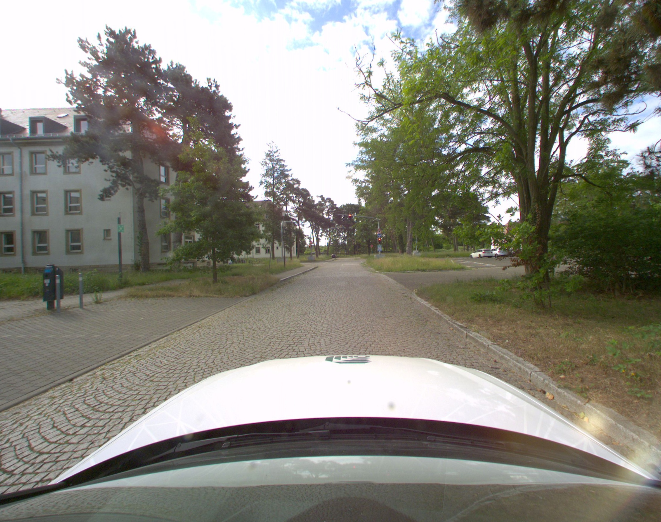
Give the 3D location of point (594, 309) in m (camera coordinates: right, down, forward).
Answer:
(5.48, 0.99, 5.36)

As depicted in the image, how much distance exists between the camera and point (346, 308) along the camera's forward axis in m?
7.28

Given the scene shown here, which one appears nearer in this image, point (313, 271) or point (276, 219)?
point (313, 271)

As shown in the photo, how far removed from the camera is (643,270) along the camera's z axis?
6204 mm

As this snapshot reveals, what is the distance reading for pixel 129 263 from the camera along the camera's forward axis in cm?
2449

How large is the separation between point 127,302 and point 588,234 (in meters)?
15.0

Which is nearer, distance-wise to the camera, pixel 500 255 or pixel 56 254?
pixel 500 255

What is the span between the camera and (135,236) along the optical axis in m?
24.9

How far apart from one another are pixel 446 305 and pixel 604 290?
15.3ft

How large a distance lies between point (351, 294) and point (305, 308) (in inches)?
107

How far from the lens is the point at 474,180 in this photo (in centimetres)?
721

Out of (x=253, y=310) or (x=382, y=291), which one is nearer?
(x=253, y=310)

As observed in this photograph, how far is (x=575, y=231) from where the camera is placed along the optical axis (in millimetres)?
6895

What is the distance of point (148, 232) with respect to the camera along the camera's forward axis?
2647 cm

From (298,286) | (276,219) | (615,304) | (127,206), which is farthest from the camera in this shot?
(276,219)

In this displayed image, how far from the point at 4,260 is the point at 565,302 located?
129ft

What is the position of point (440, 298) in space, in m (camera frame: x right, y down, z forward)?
(3.01, 1.02, 7.28)

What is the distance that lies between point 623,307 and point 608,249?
199 centimetres

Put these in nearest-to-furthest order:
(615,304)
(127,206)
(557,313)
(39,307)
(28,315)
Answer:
(557,313) → (615,304) → (28,315) → (39,307) → (127,206)

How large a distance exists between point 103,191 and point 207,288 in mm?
17710

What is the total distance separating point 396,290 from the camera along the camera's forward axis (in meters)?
10.8

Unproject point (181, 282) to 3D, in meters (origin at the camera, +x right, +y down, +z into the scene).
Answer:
(-7.97, 1.14, 15.09)

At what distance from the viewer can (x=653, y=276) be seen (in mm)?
6288
